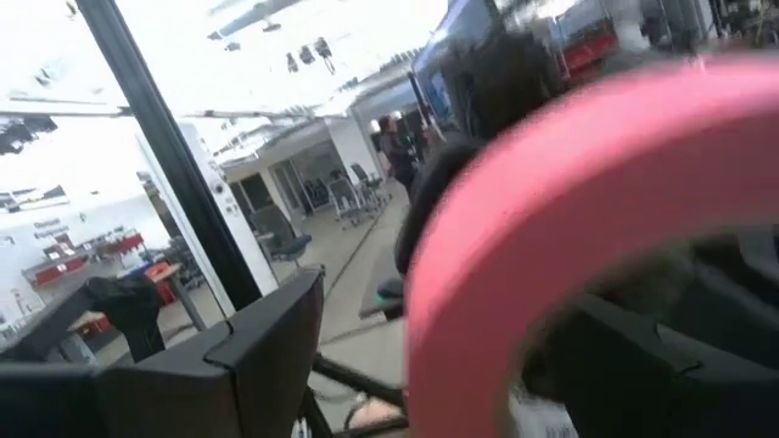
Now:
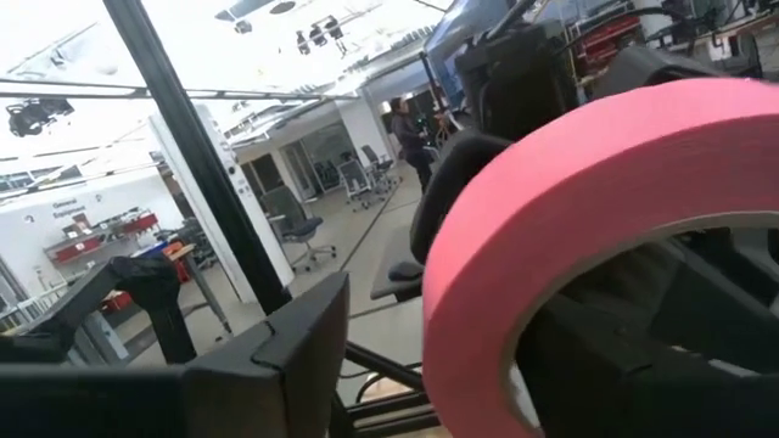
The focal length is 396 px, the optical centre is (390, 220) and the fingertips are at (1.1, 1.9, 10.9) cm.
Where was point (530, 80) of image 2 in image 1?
[518, 90]
